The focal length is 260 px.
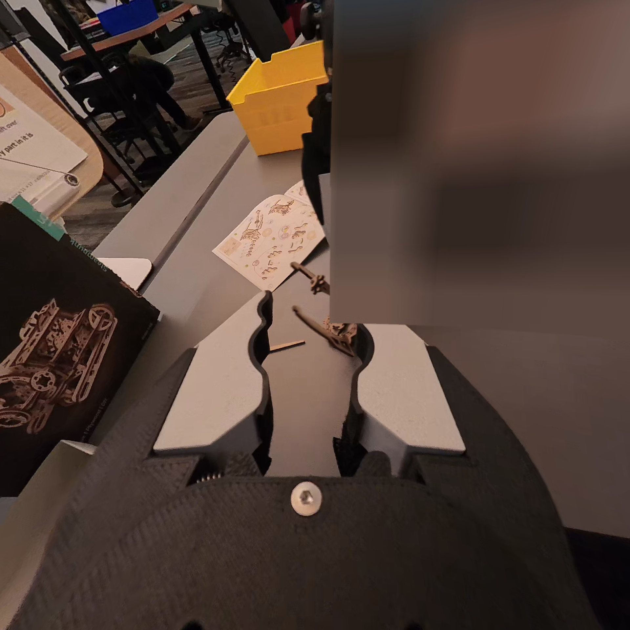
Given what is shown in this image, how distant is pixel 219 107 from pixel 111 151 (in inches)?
47.51

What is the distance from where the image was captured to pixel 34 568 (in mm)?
211

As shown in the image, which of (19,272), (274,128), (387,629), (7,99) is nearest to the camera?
(387,629)

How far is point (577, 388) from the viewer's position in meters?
0.200

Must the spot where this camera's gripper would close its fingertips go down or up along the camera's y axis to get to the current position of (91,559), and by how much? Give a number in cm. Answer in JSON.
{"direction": "down", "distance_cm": 5.7}

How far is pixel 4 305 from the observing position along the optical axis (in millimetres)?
200

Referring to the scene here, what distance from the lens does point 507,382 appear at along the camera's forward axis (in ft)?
0.700

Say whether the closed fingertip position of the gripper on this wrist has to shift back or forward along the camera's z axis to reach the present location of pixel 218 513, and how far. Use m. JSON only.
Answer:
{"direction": "back", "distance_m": 0.104}

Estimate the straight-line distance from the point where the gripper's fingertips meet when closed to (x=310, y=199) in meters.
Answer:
0.110

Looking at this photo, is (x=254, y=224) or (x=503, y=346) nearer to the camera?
(x=503, y=346)

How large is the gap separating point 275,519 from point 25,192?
0.384 meters

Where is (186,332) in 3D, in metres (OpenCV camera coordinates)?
(-0.153, 0.021, 0.316)

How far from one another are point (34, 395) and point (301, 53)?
705 mm

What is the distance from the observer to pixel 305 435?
22.4 centimetres

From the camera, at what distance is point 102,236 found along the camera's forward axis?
193.4cm

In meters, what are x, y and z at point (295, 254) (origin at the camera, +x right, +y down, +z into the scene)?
(-0.026, -0.078, 0.343)

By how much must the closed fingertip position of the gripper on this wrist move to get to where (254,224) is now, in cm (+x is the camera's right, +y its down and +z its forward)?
(-8.9, -12.0, 24.0)

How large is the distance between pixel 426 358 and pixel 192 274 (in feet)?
1.192

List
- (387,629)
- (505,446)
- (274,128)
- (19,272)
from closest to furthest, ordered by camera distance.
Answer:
(387,629)
(505,446)
(19,272)
(274,128)

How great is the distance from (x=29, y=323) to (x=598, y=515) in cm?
42.4

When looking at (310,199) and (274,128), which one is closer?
(310,199)

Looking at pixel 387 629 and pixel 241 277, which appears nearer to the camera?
pixel 387 629

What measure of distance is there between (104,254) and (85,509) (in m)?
0.531

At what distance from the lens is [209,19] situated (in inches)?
80.19

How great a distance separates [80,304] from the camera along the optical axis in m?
0.249

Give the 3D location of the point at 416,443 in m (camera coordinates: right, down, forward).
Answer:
(0.024, 0.031, 0.063)

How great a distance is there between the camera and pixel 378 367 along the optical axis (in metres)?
0.084
